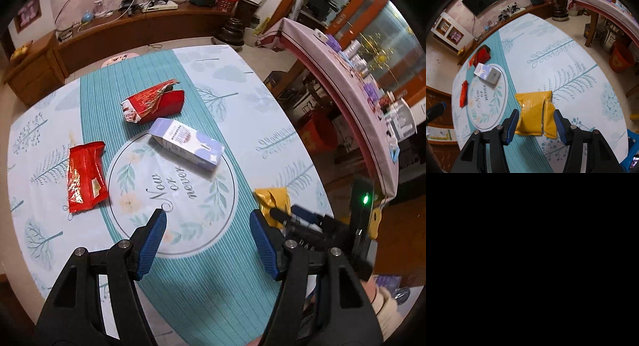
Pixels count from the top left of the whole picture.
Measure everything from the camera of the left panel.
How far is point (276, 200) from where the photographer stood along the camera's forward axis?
0.263 meters

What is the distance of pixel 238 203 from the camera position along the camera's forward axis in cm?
27.8

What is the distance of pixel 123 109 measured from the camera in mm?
229

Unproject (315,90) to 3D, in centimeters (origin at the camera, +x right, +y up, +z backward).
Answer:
(85.7, 63.6, -101.4)

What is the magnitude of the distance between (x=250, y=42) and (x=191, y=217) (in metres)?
2.364

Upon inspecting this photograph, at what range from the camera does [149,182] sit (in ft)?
0.819

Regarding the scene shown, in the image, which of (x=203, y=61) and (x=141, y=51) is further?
(x=141, y=51)

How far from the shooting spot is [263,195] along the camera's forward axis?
10.55 inches

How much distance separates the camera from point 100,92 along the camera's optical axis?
0.878 ft

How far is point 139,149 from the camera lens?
260 millimetres

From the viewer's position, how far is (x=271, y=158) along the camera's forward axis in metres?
0.324

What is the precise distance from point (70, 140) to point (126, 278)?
0.996 ft

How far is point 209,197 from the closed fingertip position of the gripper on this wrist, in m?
0.138

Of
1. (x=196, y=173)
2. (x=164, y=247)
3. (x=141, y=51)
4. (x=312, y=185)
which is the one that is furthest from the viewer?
(x=141, y=51)

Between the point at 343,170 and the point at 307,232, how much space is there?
5.644 ft

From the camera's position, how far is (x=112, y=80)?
28.3cm

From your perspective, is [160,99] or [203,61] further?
[203,61]

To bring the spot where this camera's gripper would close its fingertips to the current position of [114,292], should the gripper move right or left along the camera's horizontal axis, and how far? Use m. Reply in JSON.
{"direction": "left", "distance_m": 0.039}

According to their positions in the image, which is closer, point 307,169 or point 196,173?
point 196,173

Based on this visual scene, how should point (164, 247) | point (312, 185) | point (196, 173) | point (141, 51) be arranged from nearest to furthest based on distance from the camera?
point (164, 247) < point (196, 173) < point (312, 185) < point (141, 51)

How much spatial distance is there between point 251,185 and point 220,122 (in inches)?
5.35

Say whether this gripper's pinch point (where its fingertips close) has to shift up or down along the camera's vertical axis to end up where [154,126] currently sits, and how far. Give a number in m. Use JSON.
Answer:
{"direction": "up", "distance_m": 0.104}

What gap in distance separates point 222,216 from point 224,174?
0.073 m

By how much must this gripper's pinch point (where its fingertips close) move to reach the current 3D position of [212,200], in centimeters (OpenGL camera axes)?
(0.6, -1.8, -13.7)

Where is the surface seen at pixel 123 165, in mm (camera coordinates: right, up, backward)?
(-141, 5, -245)

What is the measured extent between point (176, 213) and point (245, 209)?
0.387 ft

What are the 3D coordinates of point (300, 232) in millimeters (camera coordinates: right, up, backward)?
(113, -78, -168)
